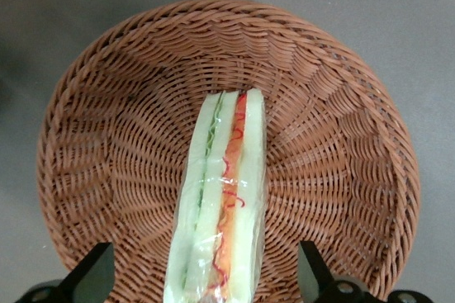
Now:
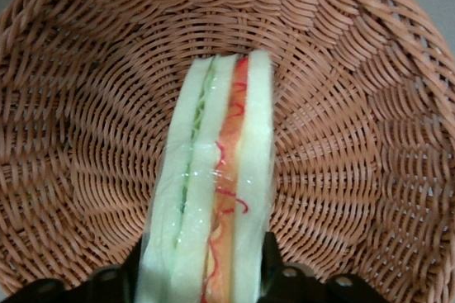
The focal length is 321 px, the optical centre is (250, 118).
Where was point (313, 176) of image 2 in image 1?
[296, 181]
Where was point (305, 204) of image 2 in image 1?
[291, 203]
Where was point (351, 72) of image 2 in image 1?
[324, 101]
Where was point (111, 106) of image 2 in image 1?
[143, 128]
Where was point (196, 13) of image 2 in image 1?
[206, 59]
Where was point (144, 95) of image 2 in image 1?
[167, 120]
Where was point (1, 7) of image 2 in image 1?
[60, 55]
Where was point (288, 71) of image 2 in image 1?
[275, 101]
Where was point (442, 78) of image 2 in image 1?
[383, 110]
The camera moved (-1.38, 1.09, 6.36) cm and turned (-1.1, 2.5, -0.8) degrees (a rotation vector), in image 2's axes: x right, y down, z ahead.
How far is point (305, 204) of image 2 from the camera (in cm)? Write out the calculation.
In image 1: (291, 203)
Lens distortion: small
Corrected for the turn = (291, 203) rotated by (1.1, -2.5, 0.8) degrees = (276, 197)
Disparity in x = 276 - 305 = -29 px
Pixels from centre = 276 - 250 = 26 px
Depth = (focal length * move right - pixels from centre * move ahead) / disparity = (321 * (-1.38) - 26 * 6.36) / (-29) = (-442.98 - 165.36) / (-29) = -608.34 / (-29) = 21.0 cm
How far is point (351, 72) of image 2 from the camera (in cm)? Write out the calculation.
In image 1: (324, 101)
Lens distortion: small
Corrected for the turn = (324, 101) rotated by (1.1, -2.5, 0.8) degrees = (310, 96)
Disparity in x = 310 - 351 = -41 px
Pixels from centre = 310 - 250 = 60 px
Depth = (focal length * move right - pixels from centre * move ahead) / disparity = (321 * (-1.38) - 60 * 6.36) / (-41) = (-442.98 - 381.6) / (-41) = -824.58 / (-41) = 20.1 cm
